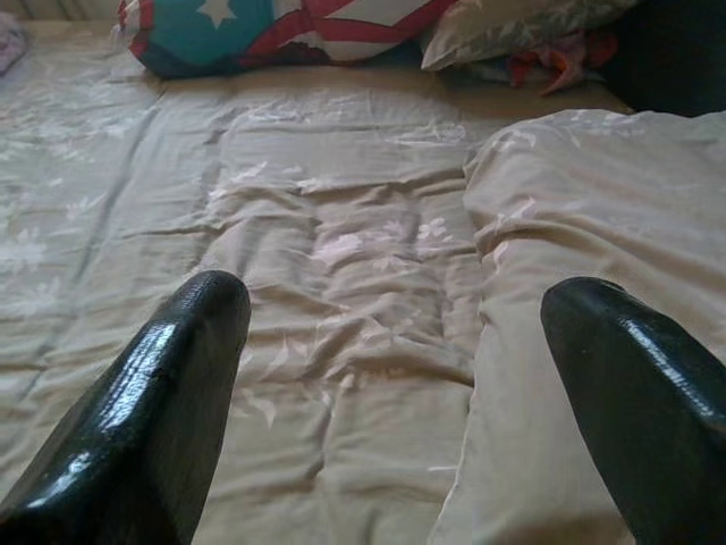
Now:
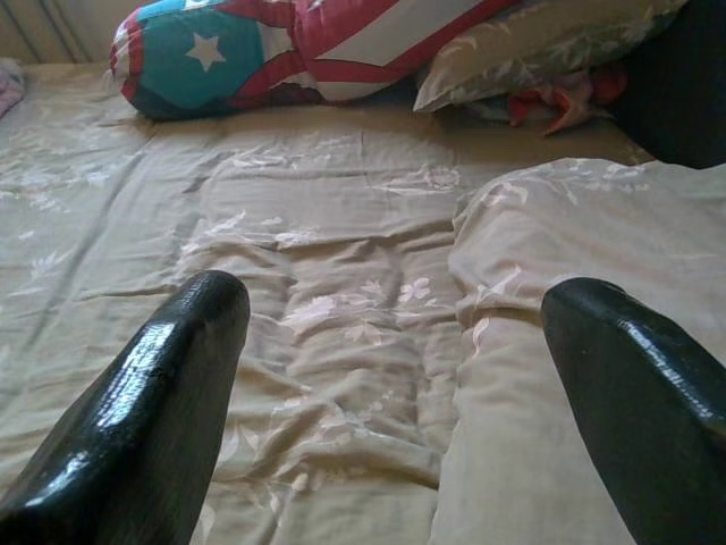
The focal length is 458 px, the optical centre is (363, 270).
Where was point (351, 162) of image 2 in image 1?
[362, 118]
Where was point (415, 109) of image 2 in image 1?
[423, 67]
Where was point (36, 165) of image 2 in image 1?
[51, 118]
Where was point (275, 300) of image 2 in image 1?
[304, 238]
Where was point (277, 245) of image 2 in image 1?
[300, 191]
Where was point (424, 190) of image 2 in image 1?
[434, 142]
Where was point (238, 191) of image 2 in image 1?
[257, 143]
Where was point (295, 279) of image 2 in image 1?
[320, 220]
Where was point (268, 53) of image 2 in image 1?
[277, 12]
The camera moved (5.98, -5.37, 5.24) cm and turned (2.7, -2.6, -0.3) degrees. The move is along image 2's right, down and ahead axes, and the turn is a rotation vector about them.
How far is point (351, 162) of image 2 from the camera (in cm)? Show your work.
Same point in image 1: (362, 118)
Lens distortion: small
With the camera's turn undone = (362, 118) rotated by (-2.7, 2.6, 0.3) degrees = (383, 142)
Shift in x = 383 - 351 = 32 px
Pixels from centre = 383 - 363 = 20 px
Depth = (focal length * move right - pixels from centre * move ahead) / shift = (458 * 5.98 - 20 * 5.24) / 32 = (2738.84 - 104.8) / 32 = 2634.04 / 32 = 82.3 cm
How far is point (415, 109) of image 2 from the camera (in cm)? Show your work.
Same point in image 1: (423, 67)
Lens distortion: small
With the camera's turn undone = (423, 67) rotated by (-2.7, 2.6, 0.3) degrees = (444, 91)
Shift in x = 444 - 415 = 29 px
Pixels from centre = 444 - 363 = 81 px
Depth = (focal length * move right - pixels from centre * move ahead) / shift = (458 * 5.98 - 81 * 5.24) / 29 = (2738.84 - 424.44) / 29 = 2314.4 / 29 = 79.8 cm
